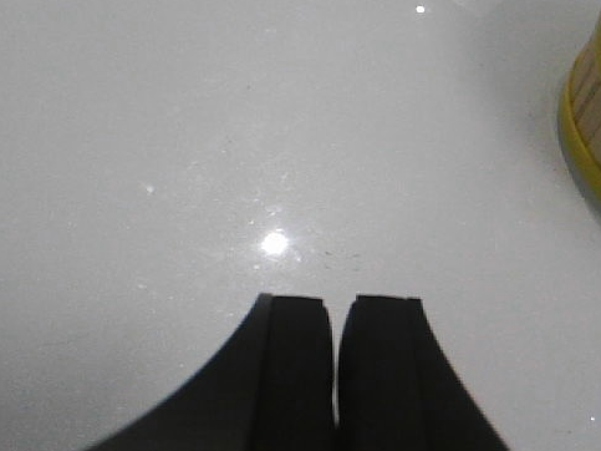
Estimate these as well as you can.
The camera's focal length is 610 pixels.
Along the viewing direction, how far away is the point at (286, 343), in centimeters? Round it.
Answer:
The depth is 10 cm.
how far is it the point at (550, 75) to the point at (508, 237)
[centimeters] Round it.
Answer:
approx 14 cm
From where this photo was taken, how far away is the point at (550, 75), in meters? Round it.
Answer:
Roughly 0.41 m.
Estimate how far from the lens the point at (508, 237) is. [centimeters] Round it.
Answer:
The camera is 33 cm from the point at (508, 237).
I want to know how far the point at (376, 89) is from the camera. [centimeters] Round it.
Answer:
That's 39 cm.
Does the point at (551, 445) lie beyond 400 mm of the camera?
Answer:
no
